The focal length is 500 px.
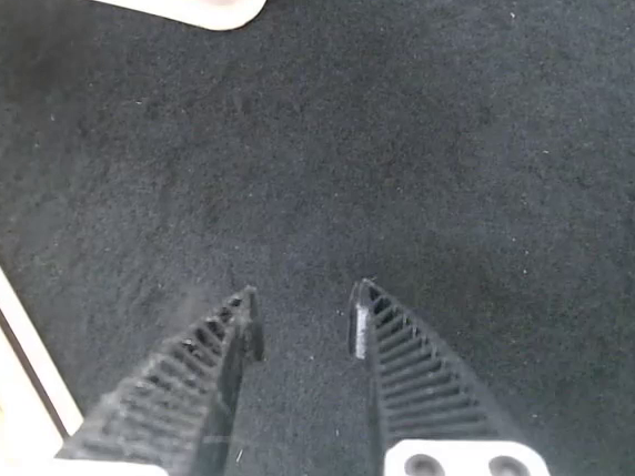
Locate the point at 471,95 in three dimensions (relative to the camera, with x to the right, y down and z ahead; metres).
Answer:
(0.056, -0.052, 0.186)

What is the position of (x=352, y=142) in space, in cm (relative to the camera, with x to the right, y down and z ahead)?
(1.3, -3.5, 18.4)

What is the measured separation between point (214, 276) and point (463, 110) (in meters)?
0.108

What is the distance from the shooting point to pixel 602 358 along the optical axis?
175 millimetres

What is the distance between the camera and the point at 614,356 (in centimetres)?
17.5

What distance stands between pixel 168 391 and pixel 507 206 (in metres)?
0.134

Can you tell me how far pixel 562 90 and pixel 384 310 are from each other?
0.389ft

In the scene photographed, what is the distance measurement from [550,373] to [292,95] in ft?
0.434

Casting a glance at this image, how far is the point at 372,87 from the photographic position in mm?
186

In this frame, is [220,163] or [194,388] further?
[220,163]

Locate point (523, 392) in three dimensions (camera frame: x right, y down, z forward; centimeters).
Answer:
(6.9, 5.2, 17.4)

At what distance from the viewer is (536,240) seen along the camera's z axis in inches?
7.08

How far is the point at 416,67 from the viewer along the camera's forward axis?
0.187 meters

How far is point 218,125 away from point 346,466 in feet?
0.418

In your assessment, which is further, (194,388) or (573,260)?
(573,260)

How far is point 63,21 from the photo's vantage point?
0.188m

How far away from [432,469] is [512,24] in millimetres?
168

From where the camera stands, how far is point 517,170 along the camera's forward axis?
183mm

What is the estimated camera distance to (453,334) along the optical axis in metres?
0.176

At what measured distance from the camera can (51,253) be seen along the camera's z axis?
177 millimetres

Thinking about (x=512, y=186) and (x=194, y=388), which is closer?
(x=194, y=388)
